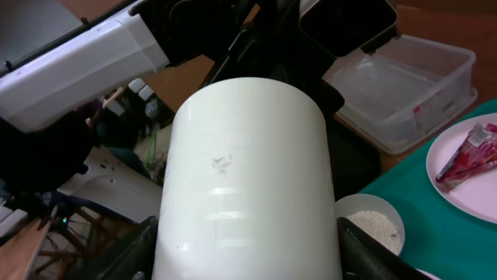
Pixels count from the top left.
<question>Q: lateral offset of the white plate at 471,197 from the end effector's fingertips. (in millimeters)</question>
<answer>right: 322 millimeters</answer>
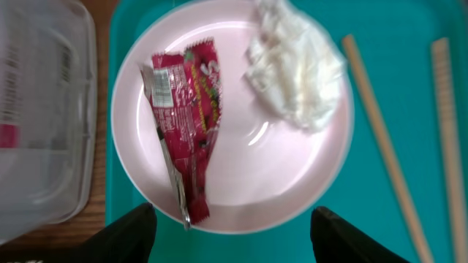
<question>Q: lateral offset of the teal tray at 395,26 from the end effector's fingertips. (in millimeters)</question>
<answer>right: 144 millimeters</answer>
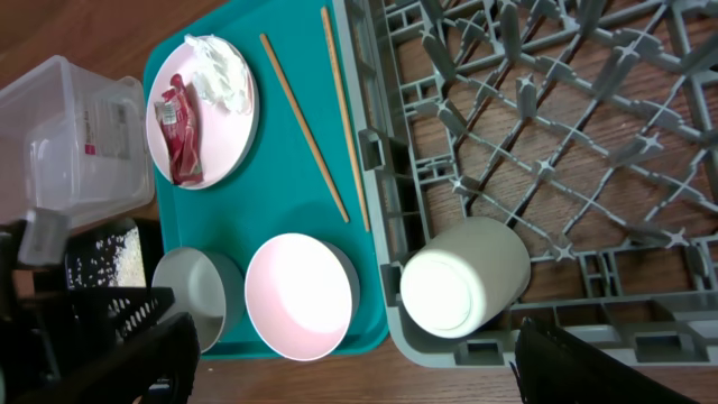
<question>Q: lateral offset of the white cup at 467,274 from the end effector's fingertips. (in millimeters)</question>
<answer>right: 64 millimeters</answer>
